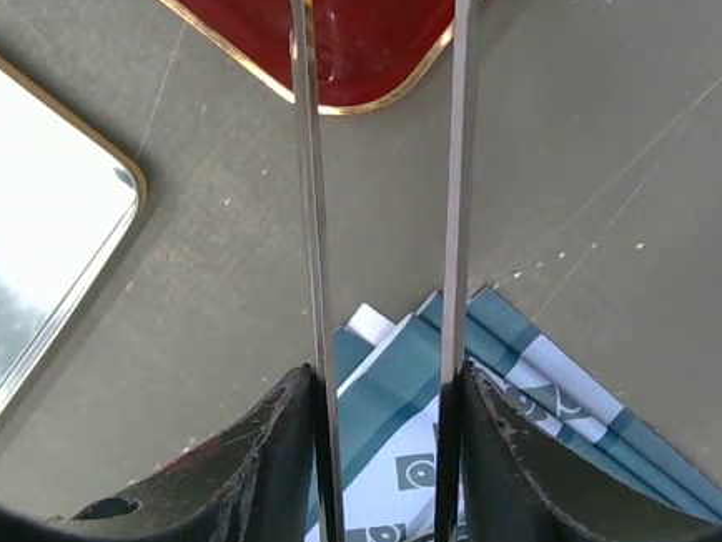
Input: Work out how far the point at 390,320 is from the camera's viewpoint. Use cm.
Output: 23.6 cm
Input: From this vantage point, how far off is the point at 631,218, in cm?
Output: 22.2 cm
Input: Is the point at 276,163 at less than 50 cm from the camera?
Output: Yes
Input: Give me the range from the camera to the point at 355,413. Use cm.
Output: 24.0 cm
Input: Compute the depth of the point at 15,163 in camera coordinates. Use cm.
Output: 22.9 cm
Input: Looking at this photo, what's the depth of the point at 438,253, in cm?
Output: 22.9 cm
